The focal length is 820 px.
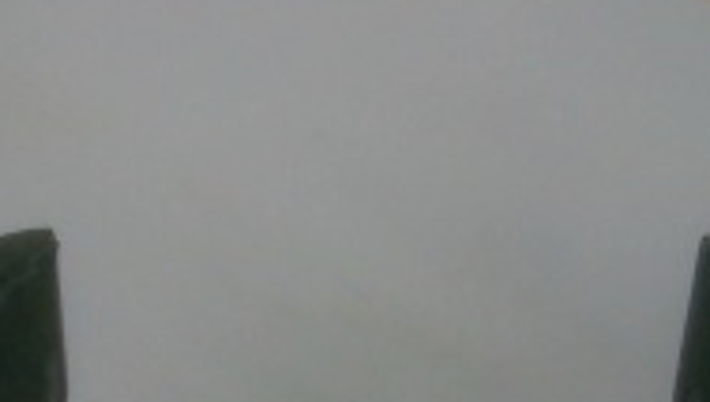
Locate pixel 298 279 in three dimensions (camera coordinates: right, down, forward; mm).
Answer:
(-16, 22, 225)

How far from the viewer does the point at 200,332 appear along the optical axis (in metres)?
0.21

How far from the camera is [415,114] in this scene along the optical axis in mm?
269

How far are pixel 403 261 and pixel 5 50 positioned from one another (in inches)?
6.55

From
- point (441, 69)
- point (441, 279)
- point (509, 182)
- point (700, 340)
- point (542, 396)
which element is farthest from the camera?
point (441, 69)

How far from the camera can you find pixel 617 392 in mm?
205

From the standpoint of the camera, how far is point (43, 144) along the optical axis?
256 millimetres

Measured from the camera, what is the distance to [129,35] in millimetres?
294

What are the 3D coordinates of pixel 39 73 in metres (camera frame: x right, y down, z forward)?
(-0.111, -0.045, 0.279)

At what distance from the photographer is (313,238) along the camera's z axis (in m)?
0.23

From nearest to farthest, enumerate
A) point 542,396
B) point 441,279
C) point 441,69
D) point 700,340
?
point 700,340, point 542,396, point 441,279, point 441,69

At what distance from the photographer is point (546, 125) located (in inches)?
10.55

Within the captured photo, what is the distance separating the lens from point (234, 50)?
290 millimetres

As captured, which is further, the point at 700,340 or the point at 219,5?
the point at 219,5

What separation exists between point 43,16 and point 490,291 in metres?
0.20

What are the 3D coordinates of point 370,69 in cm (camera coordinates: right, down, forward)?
(0.5, -4.5, 28.4)

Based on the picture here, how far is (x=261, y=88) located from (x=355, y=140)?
1.59 inches

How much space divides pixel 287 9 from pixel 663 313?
17.0cm

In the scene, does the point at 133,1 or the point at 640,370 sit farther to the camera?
the point at 133,1

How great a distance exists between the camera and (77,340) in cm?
21.0

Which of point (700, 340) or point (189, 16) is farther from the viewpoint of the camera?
point (189, 16)

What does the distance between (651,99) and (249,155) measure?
0.438ft

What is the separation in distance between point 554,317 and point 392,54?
0.12 m
